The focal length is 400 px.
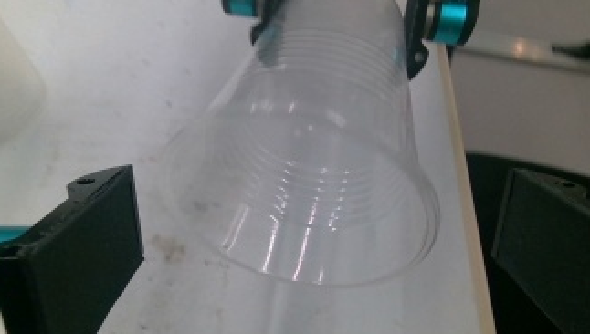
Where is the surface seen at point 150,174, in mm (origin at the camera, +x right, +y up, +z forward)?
(-94, -5, 253)

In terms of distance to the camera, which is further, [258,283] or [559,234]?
[258,283]

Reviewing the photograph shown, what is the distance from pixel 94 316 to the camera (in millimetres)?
75

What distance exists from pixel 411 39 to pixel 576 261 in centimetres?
11.6

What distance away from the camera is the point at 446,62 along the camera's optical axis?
0.344 metres

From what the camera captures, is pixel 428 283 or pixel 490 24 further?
pixel 490 24

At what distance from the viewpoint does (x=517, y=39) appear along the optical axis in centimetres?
131.3

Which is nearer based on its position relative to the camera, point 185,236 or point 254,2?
point 254,2

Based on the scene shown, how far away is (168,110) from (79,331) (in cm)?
23.5

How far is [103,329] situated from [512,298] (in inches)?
13.08

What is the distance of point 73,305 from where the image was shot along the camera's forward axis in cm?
6.9

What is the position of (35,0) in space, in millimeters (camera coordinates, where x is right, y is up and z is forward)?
(-233, 149, 347)

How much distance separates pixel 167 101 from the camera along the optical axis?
0.294 meters

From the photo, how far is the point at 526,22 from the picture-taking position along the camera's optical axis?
1.361m

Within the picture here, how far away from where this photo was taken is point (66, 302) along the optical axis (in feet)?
0.219

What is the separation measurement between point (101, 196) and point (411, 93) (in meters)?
0.281

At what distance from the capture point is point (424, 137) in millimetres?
292

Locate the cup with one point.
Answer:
(324, 170)
